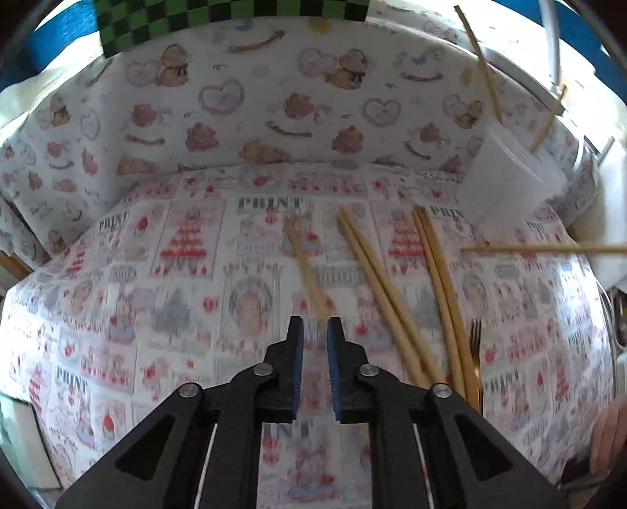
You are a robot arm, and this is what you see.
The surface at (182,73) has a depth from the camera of 0.11 m.
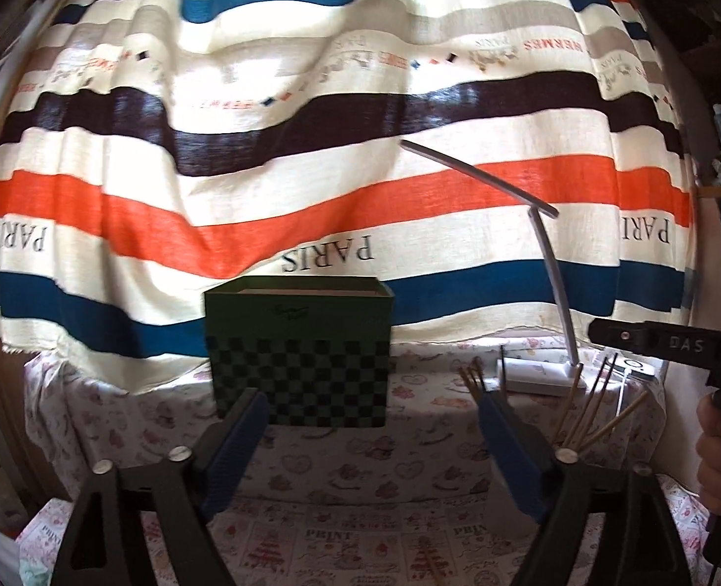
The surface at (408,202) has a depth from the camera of 0.40 m.
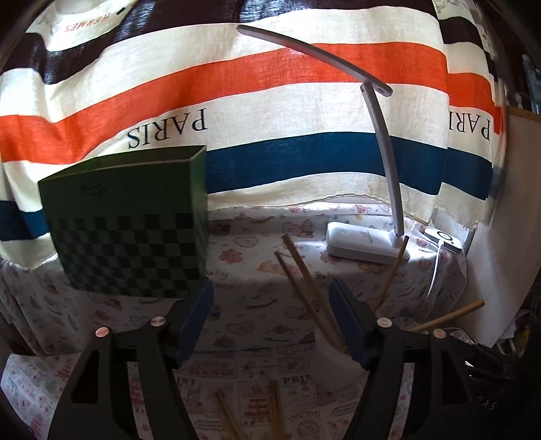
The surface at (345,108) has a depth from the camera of 0.25 m.
